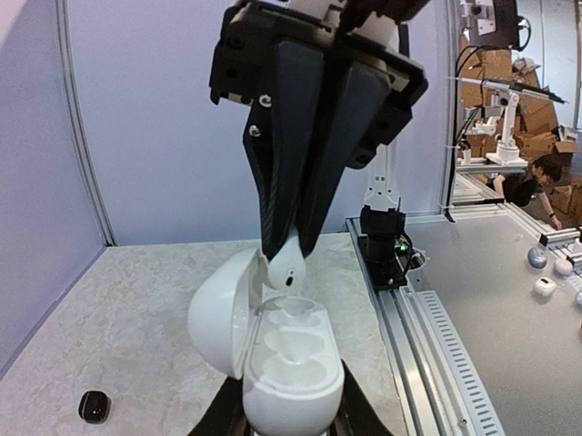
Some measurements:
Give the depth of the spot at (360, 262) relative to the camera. Estimated at 658 mm.
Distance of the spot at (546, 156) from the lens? About 2866 mm from the camera.
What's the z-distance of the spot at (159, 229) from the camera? Its depth is about 864 mm.
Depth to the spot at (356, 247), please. Close to 716 mm.
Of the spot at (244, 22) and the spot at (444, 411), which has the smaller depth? That would be the spot at (244, 22).
